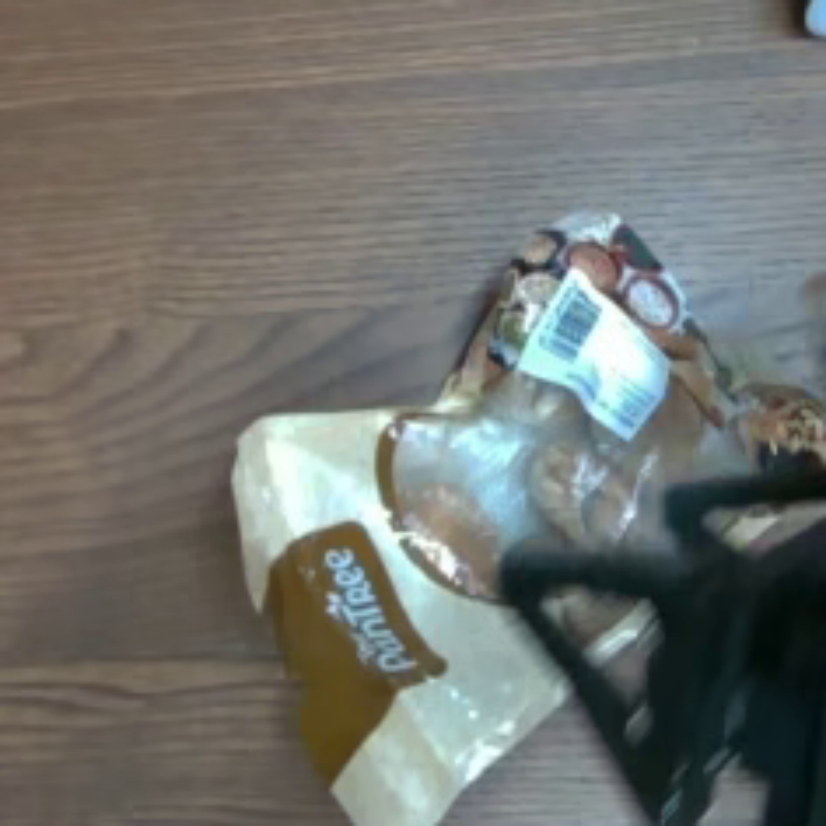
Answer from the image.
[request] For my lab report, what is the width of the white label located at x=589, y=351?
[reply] 3.0 cm
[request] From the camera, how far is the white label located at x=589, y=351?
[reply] 37.7 cm
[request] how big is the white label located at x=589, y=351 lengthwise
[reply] 5.1 cm
